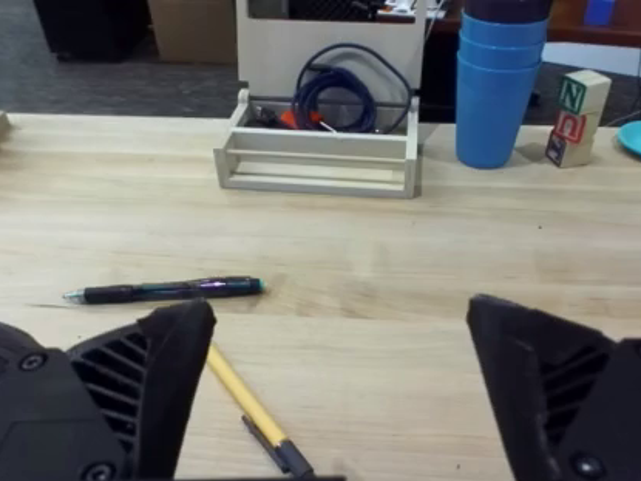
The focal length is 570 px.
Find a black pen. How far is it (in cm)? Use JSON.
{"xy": [229, 286], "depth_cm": 41.4}
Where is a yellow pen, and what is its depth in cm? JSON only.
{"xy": [263, 427], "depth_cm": 32.5}
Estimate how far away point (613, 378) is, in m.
0.13
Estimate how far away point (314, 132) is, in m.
0.53
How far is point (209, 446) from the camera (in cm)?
32.4
